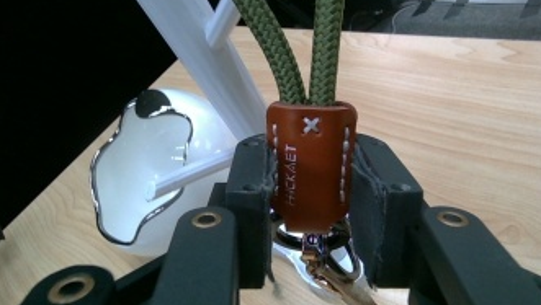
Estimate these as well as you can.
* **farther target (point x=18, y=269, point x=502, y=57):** point x=18, y=269
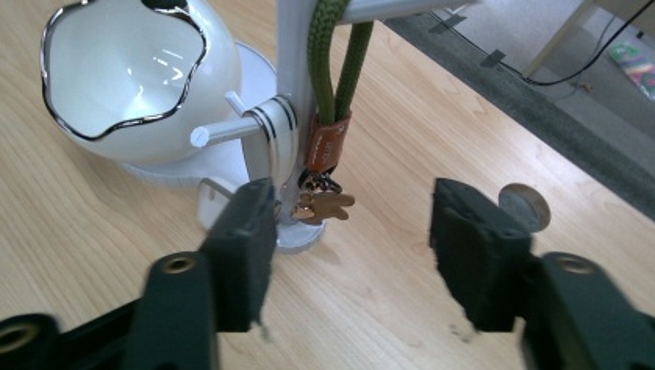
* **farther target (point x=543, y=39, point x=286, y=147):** point x=543, y=39
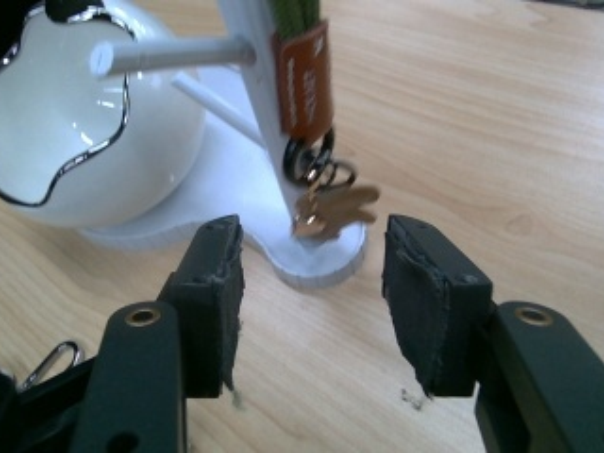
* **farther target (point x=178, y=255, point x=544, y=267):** point x=178, y=255
